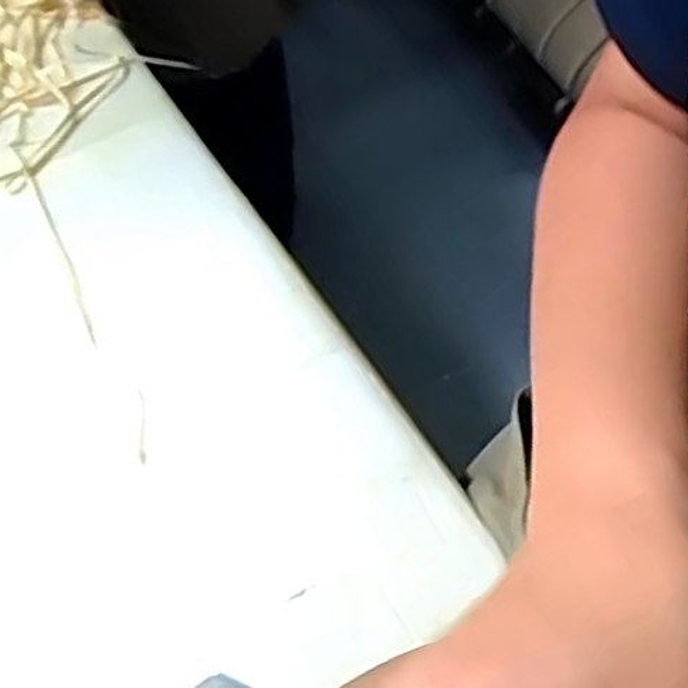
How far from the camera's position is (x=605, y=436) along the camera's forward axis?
0.235 meters

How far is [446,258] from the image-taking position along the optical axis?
1.867 metres

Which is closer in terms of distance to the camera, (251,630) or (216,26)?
(251,630)

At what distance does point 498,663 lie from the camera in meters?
0.170

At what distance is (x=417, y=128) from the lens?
161.8 cm

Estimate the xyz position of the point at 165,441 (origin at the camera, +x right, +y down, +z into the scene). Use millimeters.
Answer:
(-103, 57, 499)

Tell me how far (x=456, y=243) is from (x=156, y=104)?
1.262m

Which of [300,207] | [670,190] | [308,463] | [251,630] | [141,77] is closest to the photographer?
[670,190]

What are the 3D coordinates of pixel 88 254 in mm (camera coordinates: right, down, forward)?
(-172, -60, 585)

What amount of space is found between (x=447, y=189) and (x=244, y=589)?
1.415 meters

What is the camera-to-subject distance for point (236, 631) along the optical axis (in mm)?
440

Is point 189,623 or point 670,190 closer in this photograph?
point 670,190

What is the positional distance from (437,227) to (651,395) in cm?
160.3

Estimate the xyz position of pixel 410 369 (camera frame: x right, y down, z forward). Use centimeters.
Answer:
(14.6, 5.7, 193.9)

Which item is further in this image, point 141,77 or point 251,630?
point 141,77

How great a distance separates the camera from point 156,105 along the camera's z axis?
26.12 inches

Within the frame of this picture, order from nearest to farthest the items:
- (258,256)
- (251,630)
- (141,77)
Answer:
(251,630) < (258,256) < (141,77)

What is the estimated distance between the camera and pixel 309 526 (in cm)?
47.1

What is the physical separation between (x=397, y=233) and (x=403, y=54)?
0.372m

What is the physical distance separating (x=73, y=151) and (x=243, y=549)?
339mm

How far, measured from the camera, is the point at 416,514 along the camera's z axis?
472 mm

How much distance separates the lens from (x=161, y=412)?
0.508 meters

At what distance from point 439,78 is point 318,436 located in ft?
3.952
